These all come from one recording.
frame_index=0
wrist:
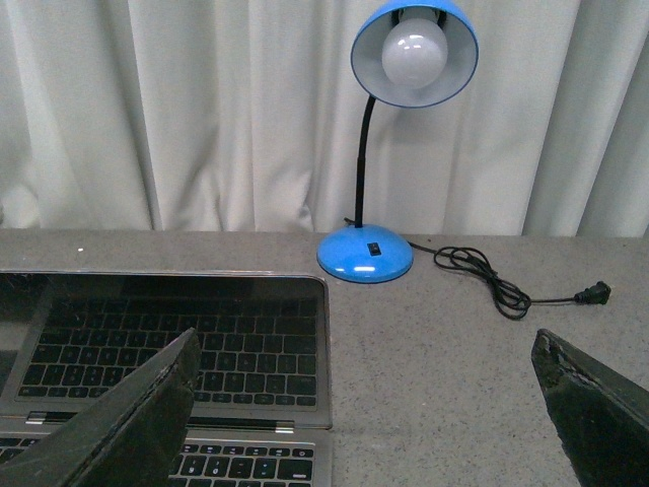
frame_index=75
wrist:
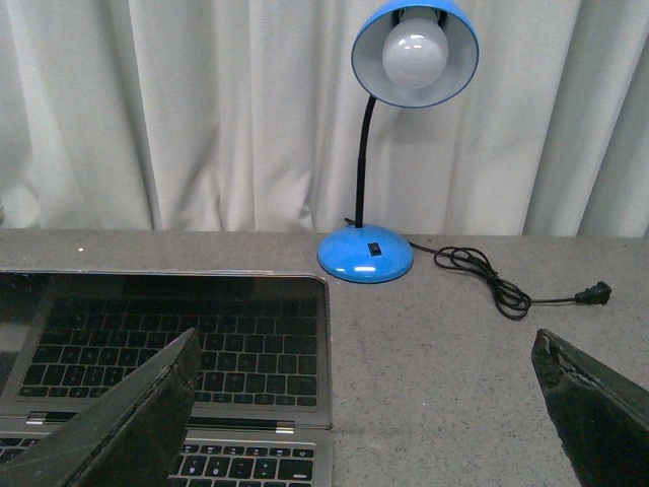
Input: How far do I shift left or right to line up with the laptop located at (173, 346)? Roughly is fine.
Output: 41 mm left
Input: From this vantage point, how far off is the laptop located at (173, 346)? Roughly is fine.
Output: roughly 89 mm
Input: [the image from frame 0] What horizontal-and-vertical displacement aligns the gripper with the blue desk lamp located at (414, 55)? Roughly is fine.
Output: 71 mm right and 39 mm up
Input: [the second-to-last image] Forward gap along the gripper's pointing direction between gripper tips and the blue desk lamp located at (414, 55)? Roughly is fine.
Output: roughly 325 mm
